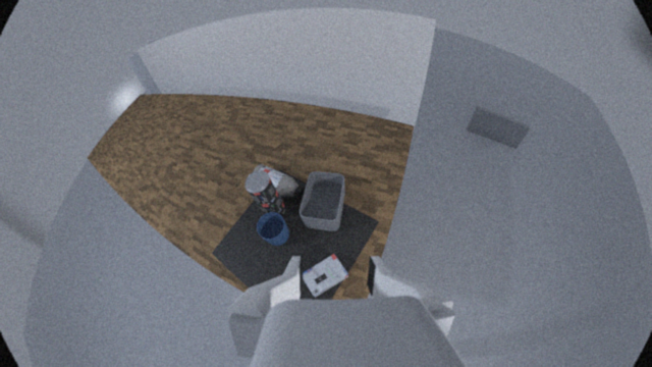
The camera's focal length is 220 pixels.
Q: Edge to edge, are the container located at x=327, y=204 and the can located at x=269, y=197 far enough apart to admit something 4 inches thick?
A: No.
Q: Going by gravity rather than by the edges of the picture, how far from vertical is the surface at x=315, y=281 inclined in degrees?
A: 90
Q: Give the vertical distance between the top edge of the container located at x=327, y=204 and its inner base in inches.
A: 2
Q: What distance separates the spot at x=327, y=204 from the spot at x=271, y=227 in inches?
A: 6
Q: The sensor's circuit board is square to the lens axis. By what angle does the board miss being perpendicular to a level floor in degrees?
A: 57
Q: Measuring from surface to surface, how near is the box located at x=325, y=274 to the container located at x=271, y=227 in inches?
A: 3
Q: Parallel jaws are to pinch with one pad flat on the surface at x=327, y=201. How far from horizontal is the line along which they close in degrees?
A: 90
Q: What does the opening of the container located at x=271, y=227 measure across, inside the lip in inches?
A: 2
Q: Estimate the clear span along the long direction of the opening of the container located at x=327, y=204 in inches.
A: 4
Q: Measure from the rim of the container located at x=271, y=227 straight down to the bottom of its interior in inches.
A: 2
